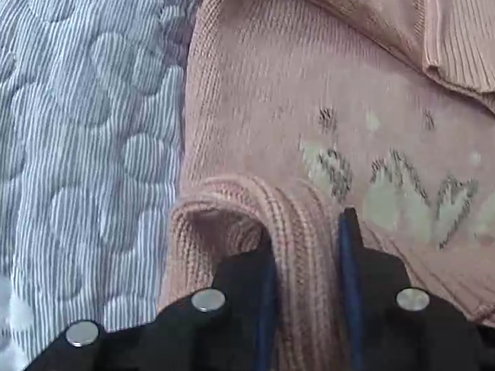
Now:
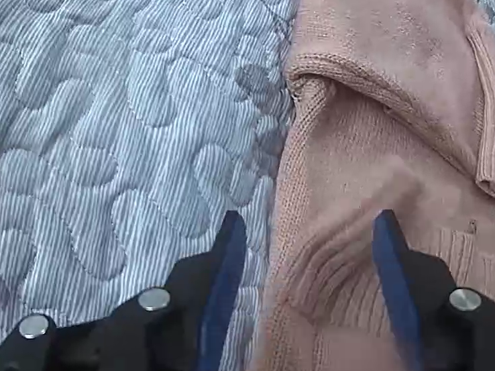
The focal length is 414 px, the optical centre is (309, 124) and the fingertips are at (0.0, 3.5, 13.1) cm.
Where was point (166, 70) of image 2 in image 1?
out of view
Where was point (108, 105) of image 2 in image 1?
[8, 8]
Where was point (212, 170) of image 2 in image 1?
[110, 56]
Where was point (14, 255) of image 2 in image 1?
out of view
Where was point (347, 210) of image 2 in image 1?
[268, 96]
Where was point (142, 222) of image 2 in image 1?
[38, 113]
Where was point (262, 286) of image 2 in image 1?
[178, 180]
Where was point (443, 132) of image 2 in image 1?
[373, 14]
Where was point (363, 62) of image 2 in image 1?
out of view
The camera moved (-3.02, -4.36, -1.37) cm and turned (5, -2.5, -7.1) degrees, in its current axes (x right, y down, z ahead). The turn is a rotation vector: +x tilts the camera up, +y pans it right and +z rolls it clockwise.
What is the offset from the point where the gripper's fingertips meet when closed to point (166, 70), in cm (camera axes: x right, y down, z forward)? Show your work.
In image 1: out of view, so can't triangulate
Depth ≈ 17.8 cm
Right of the camera ≈ -6.5 cm
Down from the camera ≈ -2.5 cm
Offset = (right, down, depth) - fingertips = (-6.5, -2.5, 17.8) - (0.0, 3.5, 13.1) = (-6.5, -6.0, 4.7) cm
Between the fingers? no
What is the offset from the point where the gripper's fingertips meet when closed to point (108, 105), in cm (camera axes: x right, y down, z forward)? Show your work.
In image 1: (8, 8)
Lens distortion: too large to triangulate
Depth ≈ 15.6 cm
Right of the camera ≈ -8.3 cm
Down from the camera ≈ -0.8 cm
Offset = (right, down, depth) - fingertips = (-8.3, -0.8, 15.6) - (0.0, 3.5, 13.1) = (-8.3, -4.3, 2.5) cm
Between the fingers? no
